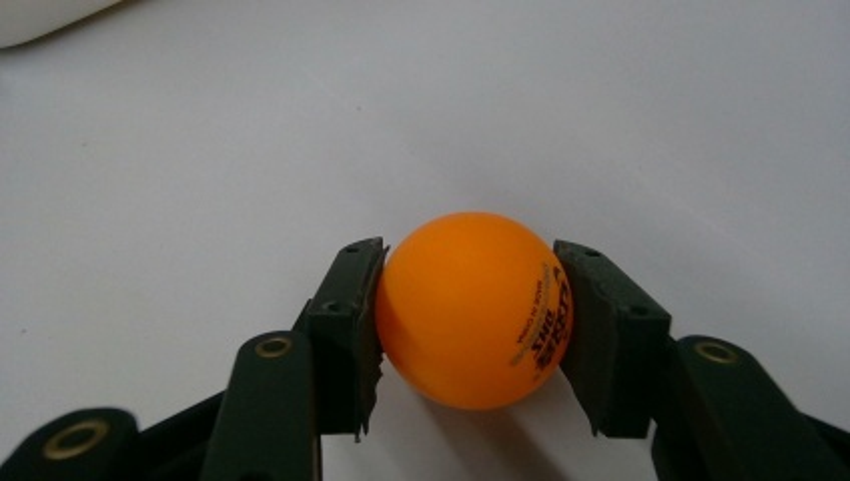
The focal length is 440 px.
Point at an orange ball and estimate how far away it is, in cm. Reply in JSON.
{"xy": [474, 303], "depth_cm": 6.3}
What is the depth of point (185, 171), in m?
0.156
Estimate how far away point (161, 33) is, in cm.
19.8
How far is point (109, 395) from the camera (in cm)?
11.8
